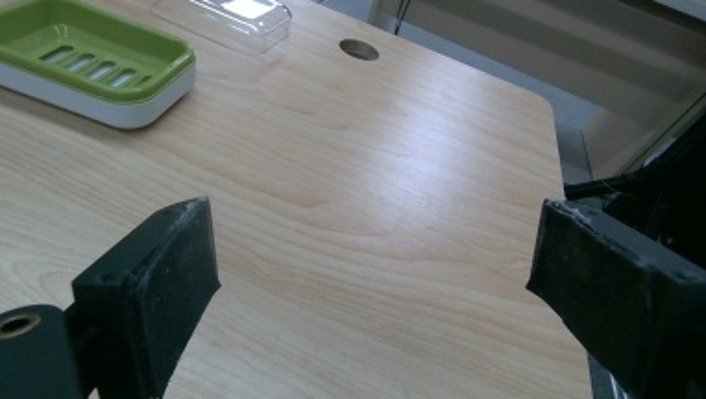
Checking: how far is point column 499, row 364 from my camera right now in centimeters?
22.8
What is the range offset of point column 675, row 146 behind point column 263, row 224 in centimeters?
86.6
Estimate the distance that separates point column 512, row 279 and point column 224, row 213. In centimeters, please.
19.9
